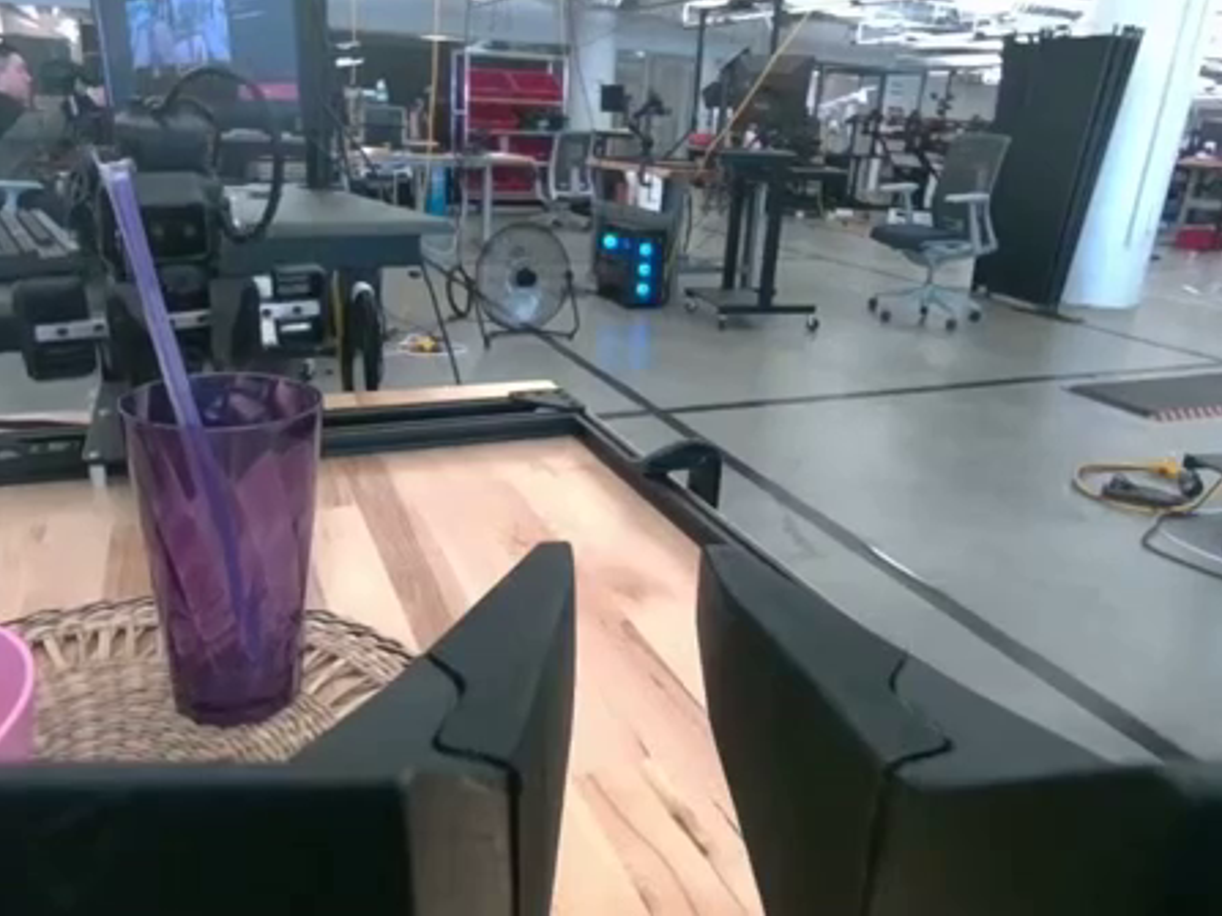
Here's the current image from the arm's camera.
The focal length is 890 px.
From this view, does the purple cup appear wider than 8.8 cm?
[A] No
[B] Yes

A

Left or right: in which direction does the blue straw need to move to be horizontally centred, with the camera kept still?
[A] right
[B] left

A

